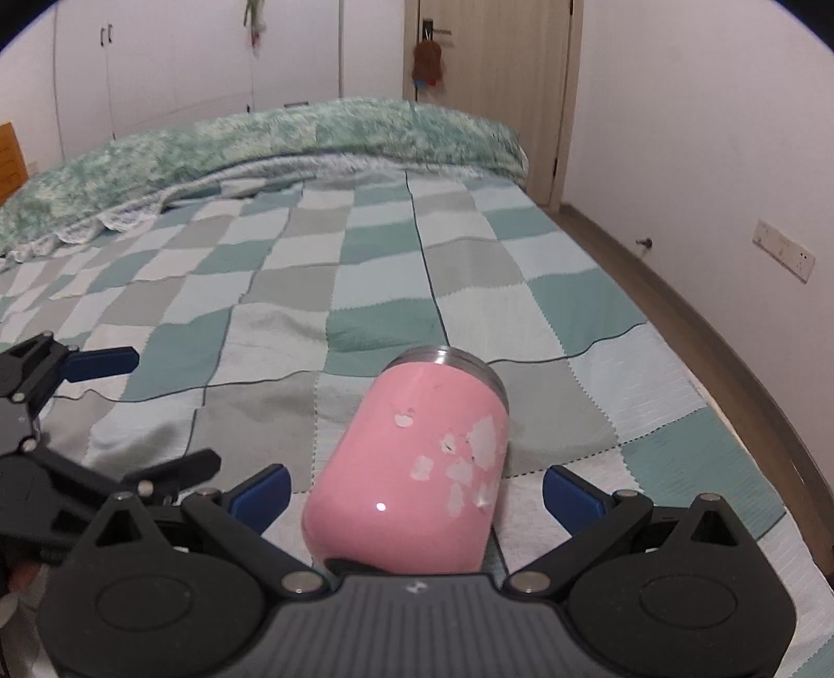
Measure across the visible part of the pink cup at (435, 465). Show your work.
Real span ≈ 7.6 cm
Edge pixels: (336, 446), (501, 479)
Apparent span = √((501 − 336)² + (479 − 446)²) = 168 px
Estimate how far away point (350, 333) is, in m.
0.330
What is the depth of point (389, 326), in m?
0.338
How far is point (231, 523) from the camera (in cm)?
7.3
